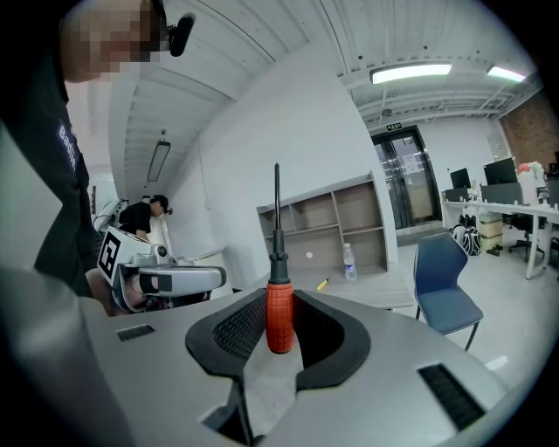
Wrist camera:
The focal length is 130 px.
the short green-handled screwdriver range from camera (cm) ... Short green-handled screwdriver not found.
the spot at pixel x=249, y=142 distance from lens (cm) ... 119.4
the spot at pixel x=376, y=168 depth value (cm) ... 69.3
